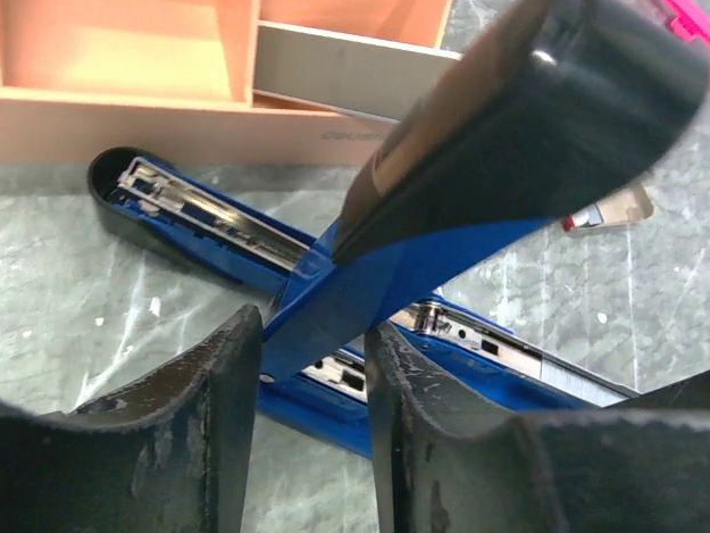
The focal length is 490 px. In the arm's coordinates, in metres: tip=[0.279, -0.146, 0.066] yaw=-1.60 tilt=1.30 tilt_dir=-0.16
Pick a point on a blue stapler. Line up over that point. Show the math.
Blue stapler: pixel (562, 106)
Spot straight below the gripper: (316, 320)
Error right in the picture ~ -0.015 m (as if seen from straight overhead; perspective puts the point's pixel right of the landing spot)
Error up in the picture ~ -0.003 m
Picture right, in the arm's axes = (cos(yaw), sin(yaw)) = (cos(-1.60), sin(-1.60)) = (-0.029, -1.000)
Picture up, in the arm's axes = (-sin(yaw), cos(yaw)) = (1.000, -0.029)
Move = error right * picture right + error up * picture up = -0.015 * (-0.029, -1.000) + (-0.003) * (1.000, -0.029) = (-0.003, 0.015) m
New position = tip + move = (0.279, -0.146) + (-0.003, 0.015) = (0.276, -0.131) m
Distance to move = sqrt((-0.003)**2 + 0.015**2) = 0.015 m
Lined up to begin with (within 0.02 m)? 0.015 < 0.02, so yes
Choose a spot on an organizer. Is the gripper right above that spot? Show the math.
Organizer: pixel (10, 73)
Spot straight below the gripper: (316, 320)
Error right in the picture ~ -0.101 m
Error up in the picture ~ 0.078 m
Picture right, in the arm's axes = (cos(yaw), sin(yaw)) = (cos(-1.60), sin(-1.60)) = (-0.029, -1.000)
Picture up, in the arm's axes = (-sin(yaw), cos(yaw)) = (1.000, -0.029)
Move = error right * picture right + error up * picture up = -0.101 * (-0.029, -1.000) + 0.078 * (1.000, -0.029) = (0.081, 0.099) m
New position = tip + move = (0.279, -0.146) + (0.081, 0.099) = (0.360, -0.047) m
Distance to move = sqrt(0.081**2 + 0.099**2) = 0.128 m
Lined up (within 0.02 m)? 0.128 >= 0.02, so no
